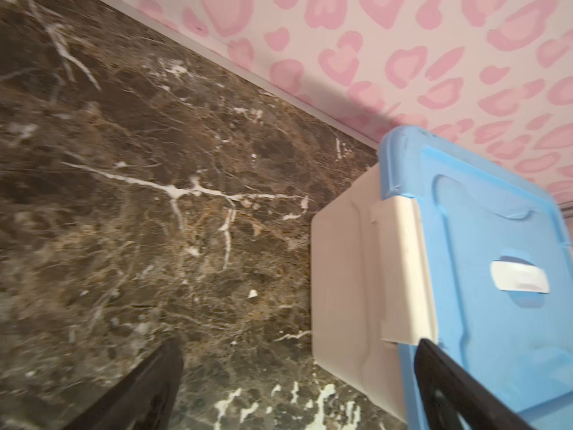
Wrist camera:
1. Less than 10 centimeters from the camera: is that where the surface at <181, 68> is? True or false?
False.
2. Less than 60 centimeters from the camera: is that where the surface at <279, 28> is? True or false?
True.
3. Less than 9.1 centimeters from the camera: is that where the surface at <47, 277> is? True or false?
False.
